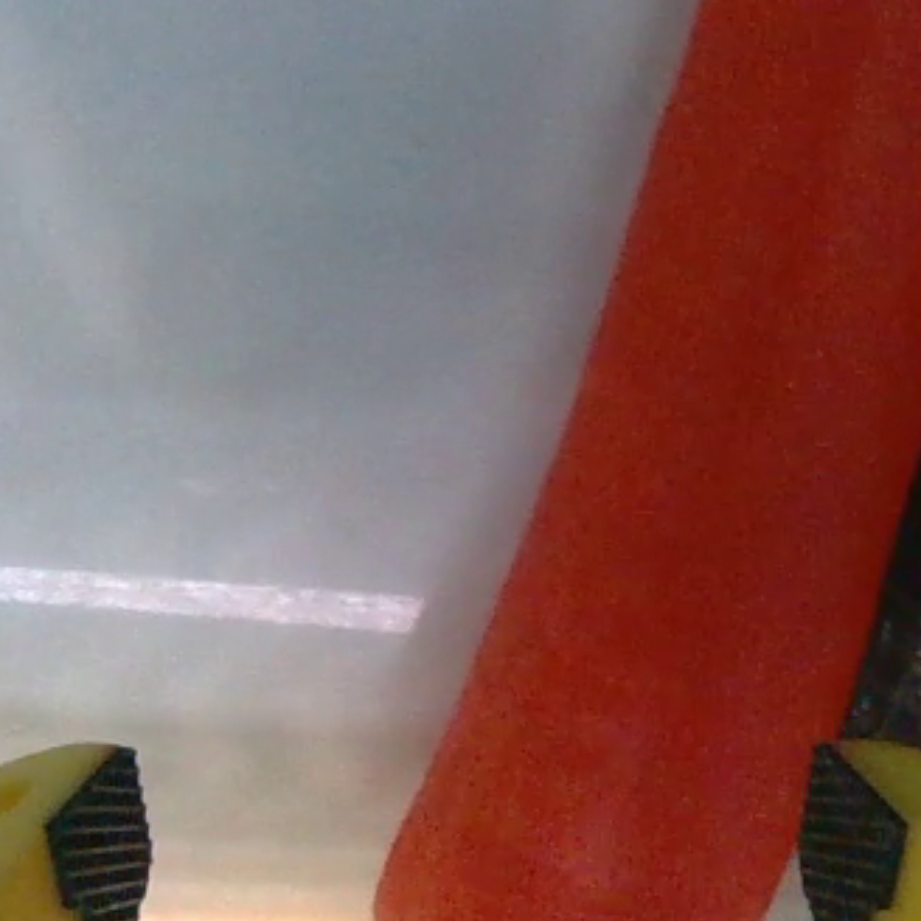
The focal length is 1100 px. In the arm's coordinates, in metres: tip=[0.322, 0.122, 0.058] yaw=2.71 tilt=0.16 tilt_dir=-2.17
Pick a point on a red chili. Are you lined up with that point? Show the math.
Red chili: pixel (599, 832)
Spot straight below the gripper: (463, 638)
Gap right in the picture ≈ 0.012 m
Gap up in the picture ≈ -0.015 m
Picture right, in the arm's axes = (cos(yaw), sin(yaw)) = (cos(2.71), sin(2.71)) = (-0.908, 0.418)
Picture up, in the arm's axes = (-sin(yaw), cos(yaw)) = (-0.418, -0.908)
Move = gap right × picture right + gap up × picture up = 0.012 × (-0.908, 0.418) + (-0.015) × (-0.418, -0.908) = (-0.005, 0.019) m
Target = tip + move = (0.322, 0.122) + (-0.005, 0.019) = (0.317, 0.141) m
Length of the move = √((-0.005)² + 0.019²) = 0.01965 m
Lined up (within 0.02 m)? 0.01965 < 0.02, so yes
